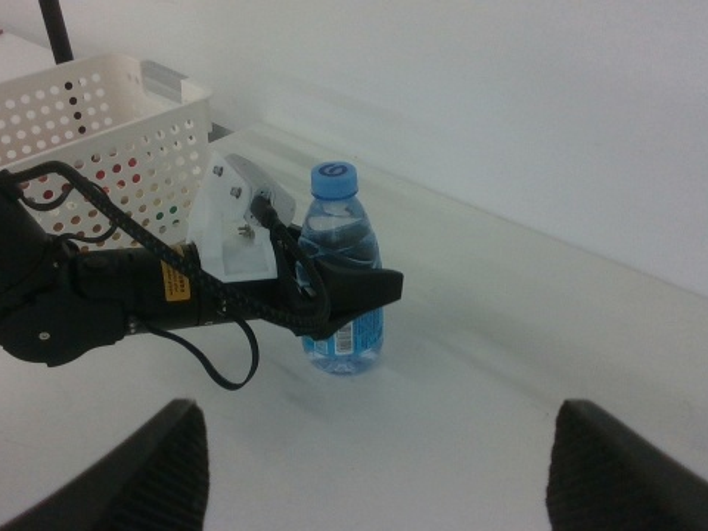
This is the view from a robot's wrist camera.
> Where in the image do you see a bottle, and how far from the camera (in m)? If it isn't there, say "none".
(339, 257), 0.438 meters
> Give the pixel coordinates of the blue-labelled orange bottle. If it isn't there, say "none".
none
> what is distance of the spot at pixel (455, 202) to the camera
0.727 meters
